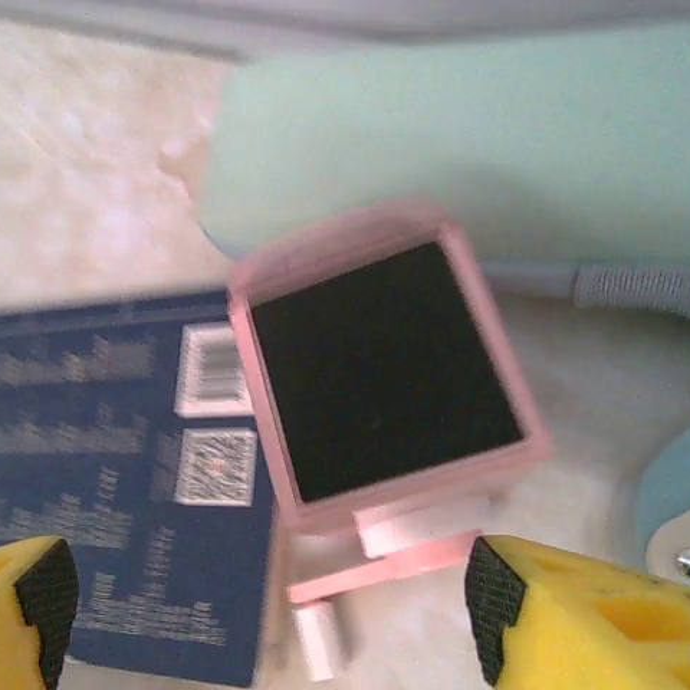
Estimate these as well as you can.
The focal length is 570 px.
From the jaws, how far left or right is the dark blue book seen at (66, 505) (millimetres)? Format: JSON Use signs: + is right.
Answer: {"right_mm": -74}
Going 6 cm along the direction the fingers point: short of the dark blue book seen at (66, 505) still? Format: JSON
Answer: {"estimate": true}
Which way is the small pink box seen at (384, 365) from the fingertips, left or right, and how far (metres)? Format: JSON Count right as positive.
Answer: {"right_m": 0.022}
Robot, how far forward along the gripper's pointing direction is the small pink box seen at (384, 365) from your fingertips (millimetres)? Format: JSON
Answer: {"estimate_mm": 29}
